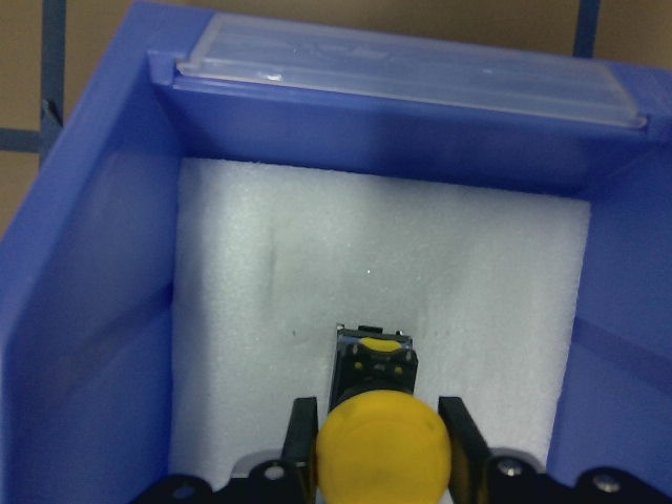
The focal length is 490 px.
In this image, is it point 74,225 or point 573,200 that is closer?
point 74,225

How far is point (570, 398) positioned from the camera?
8.32 inches

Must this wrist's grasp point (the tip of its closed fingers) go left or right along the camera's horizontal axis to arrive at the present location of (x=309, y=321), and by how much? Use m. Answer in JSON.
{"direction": "left", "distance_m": 0.025}

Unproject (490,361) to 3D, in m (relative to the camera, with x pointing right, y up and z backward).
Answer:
(0.066, -0.047, -0.212)

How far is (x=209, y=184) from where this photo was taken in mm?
195

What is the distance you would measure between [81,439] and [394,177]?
0.14 meters

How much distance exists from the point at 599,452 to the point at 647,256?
0.259 ft

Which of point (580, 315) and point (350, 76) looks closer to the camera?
point (350, 76)

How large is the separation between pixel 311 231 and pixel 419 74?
0.241 feet

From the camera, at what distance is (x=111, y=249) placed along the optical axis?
0.14 m

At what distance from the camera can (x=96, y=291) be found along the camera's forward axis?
0.427ft

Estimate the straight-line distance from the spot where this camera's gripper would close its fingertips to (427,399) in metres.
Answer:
0.06

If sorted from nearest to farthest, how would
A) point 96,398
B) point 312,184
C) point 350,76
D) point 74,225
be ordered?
point 74,225
point 96,398
point 350,76
point 312,184

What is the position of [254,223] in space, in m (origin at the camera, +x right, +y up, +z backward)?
(-0.034, 0.012, -0.198)

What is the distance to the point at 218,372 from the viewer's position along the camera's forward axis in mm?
203

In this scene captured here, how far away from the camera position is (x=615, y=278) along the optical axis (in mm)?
190

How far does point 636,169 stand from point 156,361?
0.20 m

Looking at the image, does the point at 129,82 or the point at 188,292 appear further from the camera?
the point at 188,292

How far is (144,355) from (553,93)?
171 mm

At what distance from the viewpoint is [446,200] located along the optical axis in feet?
0.67

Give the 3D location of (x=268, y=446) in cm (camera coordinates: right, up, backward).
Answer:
(-3.0, -8.3, -20.9)

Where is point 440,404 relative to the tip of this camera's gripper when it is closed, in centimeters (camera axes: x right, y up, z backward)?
(2.0, 0.9, 0.4)

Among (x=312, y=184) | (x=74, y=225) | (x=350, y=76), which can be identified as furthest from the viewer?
(x=312, y=184)

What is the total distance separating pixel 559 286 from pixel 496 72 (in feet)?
0.31

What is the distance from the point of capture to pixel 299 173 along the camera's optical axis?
0.20 m

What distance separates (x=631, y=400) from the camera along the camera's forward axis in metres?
0.18

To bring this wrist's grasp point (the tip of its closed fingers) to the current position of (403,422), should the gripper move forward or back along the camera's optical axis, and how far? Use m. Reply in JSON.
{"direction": "back", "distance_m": 0.029}
